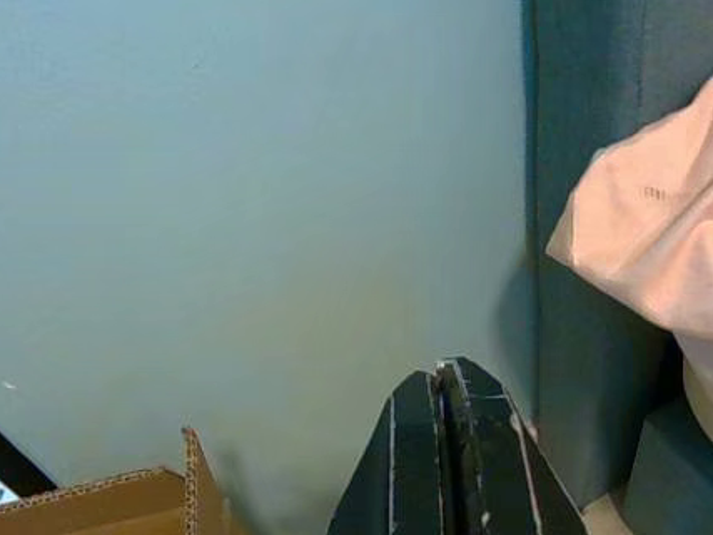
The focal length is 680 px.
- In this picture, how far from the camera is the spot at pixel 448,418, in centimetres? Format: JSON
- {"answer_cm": 8.8}
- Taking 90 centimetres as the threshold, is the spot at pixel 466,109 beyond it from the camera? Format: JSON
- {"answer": false}
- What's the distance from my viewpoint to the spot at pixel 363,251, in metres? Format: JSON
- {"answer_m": 0.489}
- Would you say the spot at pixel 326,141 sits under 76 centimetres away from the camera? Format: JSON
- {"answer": true}
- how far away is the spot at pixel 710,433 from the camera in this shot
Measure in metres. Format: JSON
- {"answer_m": 0.509}
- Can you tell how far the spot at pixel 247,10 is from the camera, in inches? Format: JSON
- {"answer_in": 14.3}
